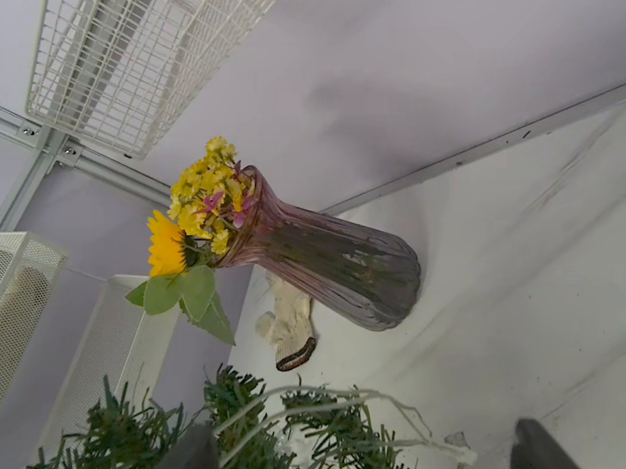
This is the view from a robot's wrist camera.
Query: what depth is the point at (599, 414) at
Result: I'd estimate 31.7 cm.
Query: Estimate the camera's range to the glove at (287, 333).
Result: 69.0 cm, roughly.
Query: I'd like the distance from the camera to the point at (480, 139).
Result: About 51.5 cm from the camera.
Query: What distance separates the point at (597, 297) from the camera?
Result: Somewhere near 34.0 cm.
Query: Distance from the point at (57, 173) to the glove at (287, 333)?
Result: Close to 45.9 cm.
Query: Please identify which of the point at (372, 186) and the point at (270, 305) is nearest the camera.
Result: The point at (372, 186), it seems.
Query: Could you estimate how far the point at (57, 173) is from the camera?
Result: Maybe 79.6 cm.
